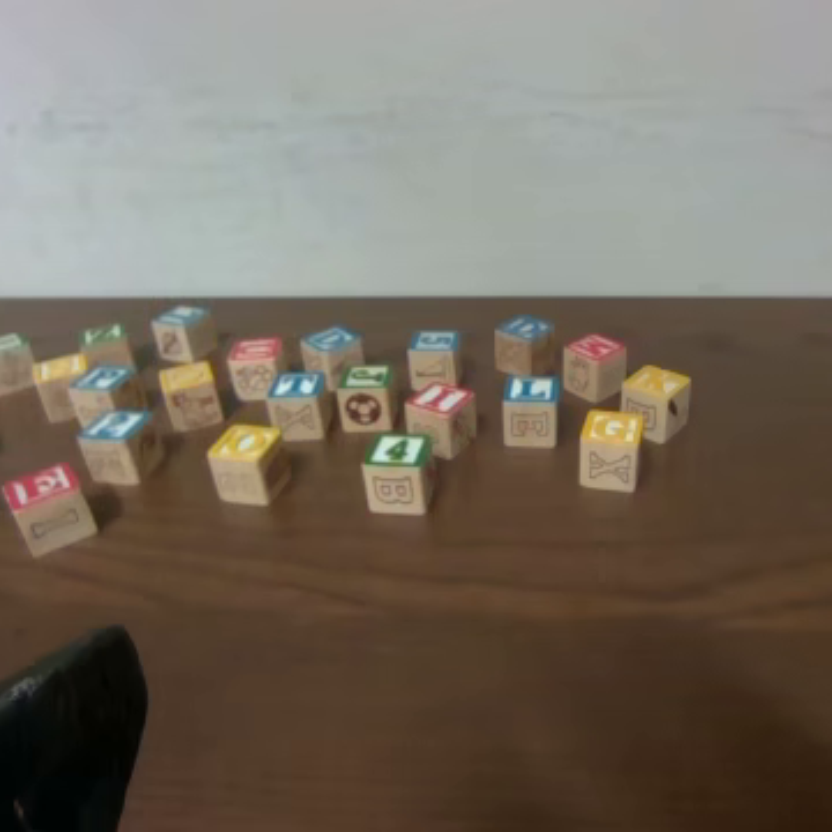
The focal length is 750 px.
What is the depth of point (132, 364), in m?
0.519
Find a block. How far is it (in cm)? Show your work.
Pixel: (47, 507)
Edges: (35, 471), (64, 544)
Apparent span = sqrt((64 - 35)^2 + (544 - 471)^2) = 79 px
True span: about 3.9 cm
Depth = focal length * true span / apparent span = 750 * 3.9 / 79 = 37.0 cm
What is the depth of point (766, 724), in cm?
27.4
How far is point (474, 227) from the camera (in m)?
0.597
